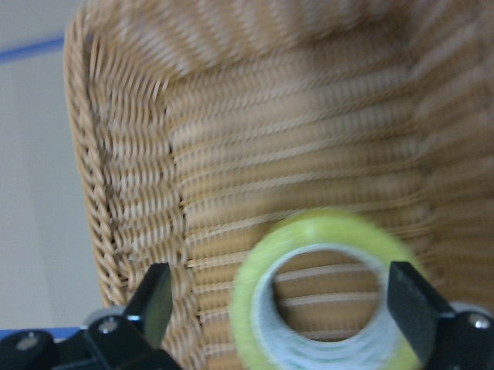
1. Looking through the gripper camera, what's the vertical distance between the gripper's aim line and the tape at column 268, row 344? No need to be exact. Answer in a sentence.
Moving 3 inches down aligns it.
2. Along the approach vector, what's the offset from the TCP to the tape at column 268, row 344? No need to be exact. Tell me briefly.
Approximately 2 inches.
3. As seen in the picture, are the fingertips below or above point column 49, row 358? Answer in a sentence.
The fingertips appear above point column 49, row 358 in the picture.
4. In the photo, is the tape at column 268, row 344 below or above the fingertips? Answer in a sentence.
In the photo, the tape at column 268, row 344 is below the fingertips.
